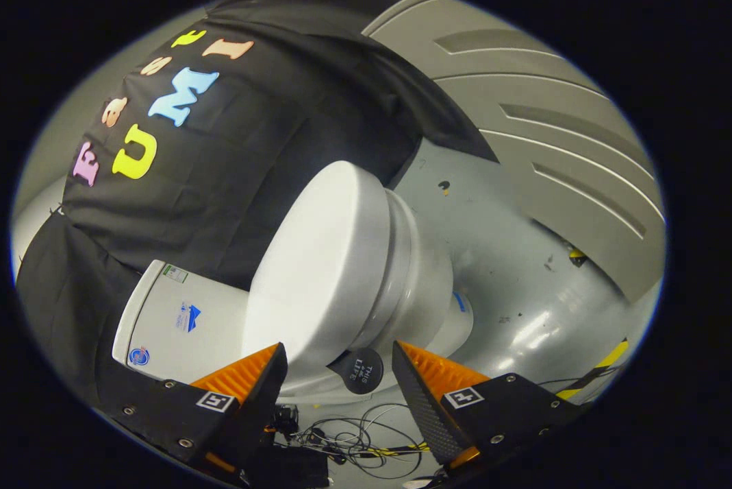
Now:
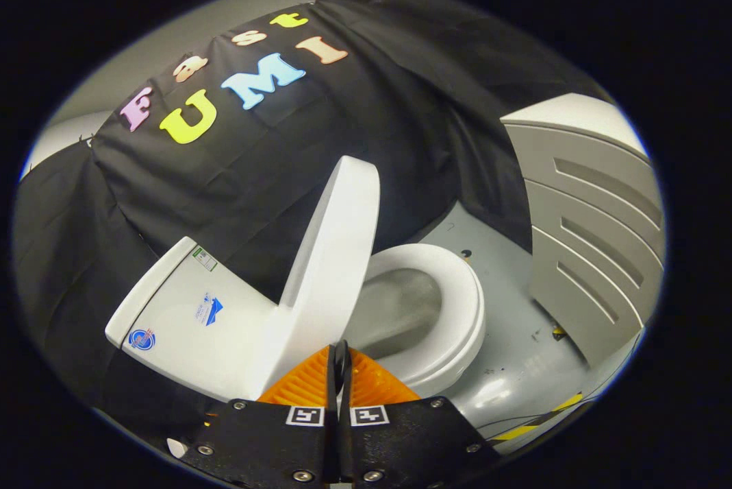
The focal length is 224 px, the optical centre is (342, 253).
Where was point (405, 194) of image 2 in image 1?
[363, 148]
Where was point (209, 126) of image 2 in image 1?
[155, 153]
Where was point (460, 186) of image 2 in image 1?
[418, 122]
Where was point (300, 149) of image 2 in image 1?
[241, 141]
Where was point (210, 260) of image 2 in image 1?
[181, 273]
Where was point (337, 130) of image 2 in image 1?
[270, 111]
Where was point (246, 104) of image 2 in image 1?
[177, 121]
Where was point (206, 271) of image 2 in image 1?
[179, 284]
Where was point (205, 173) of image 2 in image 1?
[169, 195]
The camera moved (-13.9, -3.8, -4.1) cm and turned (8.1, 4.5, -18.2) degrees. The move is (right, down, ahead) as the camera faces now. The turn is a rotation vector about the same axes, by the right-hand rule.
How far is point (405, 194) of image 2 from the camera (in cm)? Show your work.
In image 1: (363, 148)
Lens distortion: too large to triangulate
Estimated depth ≈ 103.4 cm
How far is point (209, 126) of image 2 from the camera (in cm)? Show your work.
In image 1: (155, 153)
Lens distortion: too large to triangulate
Estimated depth ≈ 79.9 cm
